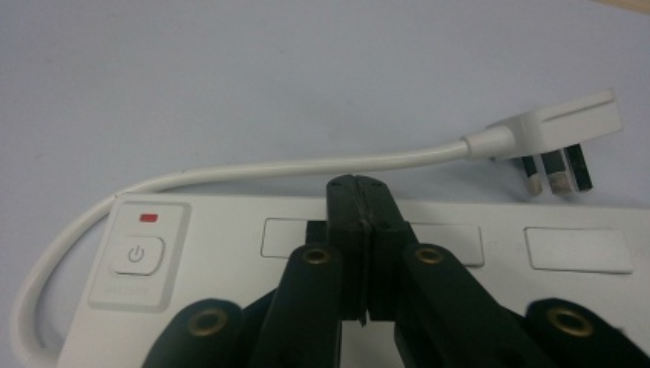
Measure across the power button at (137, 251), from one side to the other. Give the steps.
Physical size ~ 1.3 cm
Edge pixels: (137, 236), (137, 275)
Size in pixels = 275 - 236 = 39 px
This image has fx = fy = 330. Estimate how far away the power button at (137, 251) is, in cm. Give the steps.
Depth = focal length * physical size / size in pixels = 330 * 1.3 / 39 = 11.0 cm
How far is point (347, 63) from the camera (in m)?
0.18
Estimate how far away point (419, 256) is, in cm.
7.1
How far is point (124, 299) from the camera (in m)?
0.11
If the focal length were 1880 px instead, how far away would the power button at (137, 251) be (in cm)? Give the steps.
Depth = focal length * physical size / size in pixels = 1880 * 1.3 / 39 = 62.7 cm
